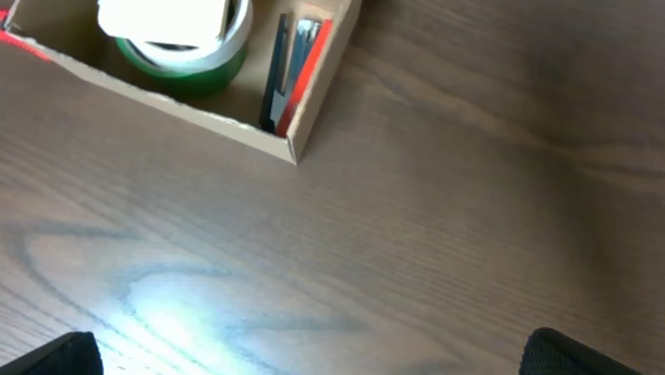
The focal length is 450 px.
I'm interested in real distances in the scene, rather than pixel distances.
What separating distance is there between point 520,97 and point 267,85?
0.207m

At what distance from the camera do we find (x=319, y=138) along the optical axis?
1.189 feet

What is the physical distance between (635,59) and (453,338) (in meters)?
0.275

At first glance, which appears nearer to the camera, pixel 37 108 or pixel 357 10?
pixel 357 10

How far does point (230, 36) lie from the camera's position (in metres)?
0.287

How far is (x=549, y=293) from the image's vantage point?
360mm

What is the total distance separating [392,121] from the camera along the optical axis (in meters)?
0.367

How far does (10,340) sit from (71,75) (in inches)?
8.64

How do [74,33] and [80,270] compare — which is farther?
[80,270]

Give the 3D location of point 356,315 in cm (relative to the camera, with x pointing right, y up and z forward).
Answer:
(1.9, -10.2, 35.0)

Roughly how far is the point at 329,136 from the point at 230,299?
0.500 ft

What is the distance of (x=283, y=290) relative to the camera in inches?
13.75

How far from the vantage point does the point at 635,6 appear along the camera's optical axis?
1.271 feet

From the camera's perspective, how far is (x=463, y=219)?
36.2 centimetres

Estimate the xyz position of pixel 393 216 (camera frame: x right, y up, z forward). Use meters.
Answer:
(0.048, -0.024, 0.360)

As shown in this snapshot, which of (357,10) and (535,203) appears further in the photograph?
(535,203)

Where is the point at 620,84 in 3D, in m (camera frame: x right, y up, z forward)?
(0.237, 0.085, 0.380)

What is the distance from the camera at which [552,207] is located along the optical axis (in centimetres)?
36.7

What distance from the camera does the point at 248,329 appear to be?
345 millimetres

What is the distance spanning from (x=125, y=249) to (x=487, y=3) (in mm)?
361

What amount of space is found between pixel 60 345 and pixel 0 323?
0.342 meters
